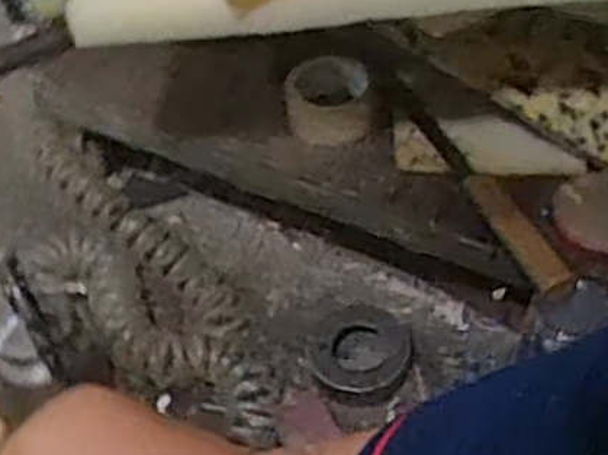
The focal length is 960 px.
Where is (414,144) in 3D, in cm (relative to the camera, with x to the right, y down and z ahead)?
(11.4, -8.6, 98.2)

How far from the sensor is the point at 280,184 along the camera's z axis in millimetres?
1026

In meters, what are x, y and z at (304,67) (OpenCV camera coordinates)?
(0.000, -0.171, 1.015)

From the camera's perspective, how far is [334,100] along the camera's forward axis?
3.471 feet

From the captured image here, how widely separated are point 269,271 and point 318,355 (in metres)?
0.157

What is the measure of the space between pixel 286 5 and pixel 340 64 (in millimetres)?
268

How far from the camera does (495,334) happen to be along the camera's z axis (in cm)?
106.8

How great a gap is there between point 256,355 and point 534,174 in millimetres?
359

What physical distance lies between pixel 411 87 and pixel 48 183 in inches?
21.34

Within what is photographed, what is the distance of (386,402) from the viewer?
3.331 ft

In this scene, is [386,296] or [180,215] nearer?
[386,296]

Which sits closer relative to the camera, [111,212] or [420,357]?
[420,357]

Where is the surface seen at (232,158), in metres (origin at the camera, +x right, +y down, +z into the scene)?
(-0.079, -0.076, 1.061)

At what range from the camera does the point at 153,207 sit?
4.032 feet

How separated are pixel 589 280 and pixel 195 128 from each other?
457 millimetres

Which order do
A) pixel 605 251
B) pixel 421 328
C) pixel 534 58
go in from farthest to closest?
pixel 421 328, pixel 534 58, pixel 605 251

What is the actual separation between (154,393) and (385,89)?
0.407 m

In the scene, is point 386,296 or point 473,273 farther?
point 386,296

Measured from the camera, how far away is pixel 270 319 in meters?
1.093

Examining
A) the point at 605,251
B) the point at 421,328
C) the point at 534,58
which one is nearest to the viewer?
the point at 605,251

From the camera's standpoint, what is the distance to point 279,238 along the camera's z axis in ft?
3.906

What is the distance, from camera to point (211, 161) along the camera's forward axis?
1091 millimetres

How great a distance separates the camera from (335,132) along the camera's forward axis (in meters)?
1.014
